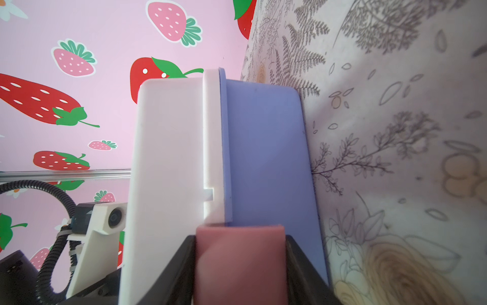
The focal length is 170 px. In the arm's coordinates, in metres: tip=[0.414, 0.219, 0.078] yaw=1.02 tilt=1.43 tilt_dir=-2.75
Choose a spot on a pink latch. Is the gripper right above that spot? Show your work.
Pink latch: at (240, 263)
Spot straight below the gripper: (239, 246)
Gap right in the picture: about 0.008 m
Gap up in the picture: about -0.004 m
Picture right, in the arm's axes = (cos(yaw), sin(yaw)) = (cos(1.02), sin(1.02)) = (0.523, 0.852)
Picture up, in the arm's axes = (-sin(yaw), cos(yaw)) = (-0.852, 0.523)
Move = gap right * picture right + gap up * picture up = 0.008 * (0.523, 0.852) + (-0.004) * (-0.852, 0.523) = (0.008, 0.005) m
Target = tip + move = (0.414, 0.219) + (0.008, 0.005) = (0.422, 0.224) m
Distance to move = sqrt(0.008^2 + 0.005^2) = 0.009 m
Lined up (within 0.02 m)? 0.009 < 0.02, so yes
